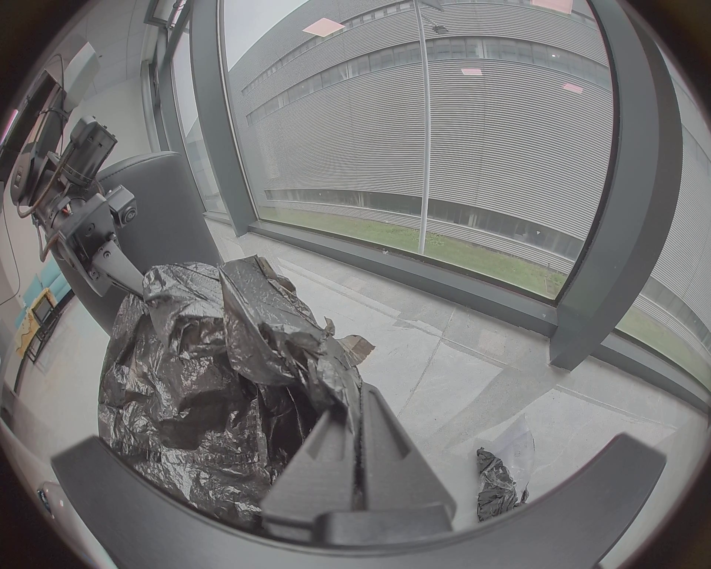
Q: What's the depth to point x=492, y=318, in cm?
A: 40.4 centimetres or so.
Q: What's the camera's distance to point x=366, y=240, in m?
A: It's 0.636 metres away.
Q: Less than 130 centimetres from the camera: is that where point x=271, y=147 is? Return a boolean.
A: True
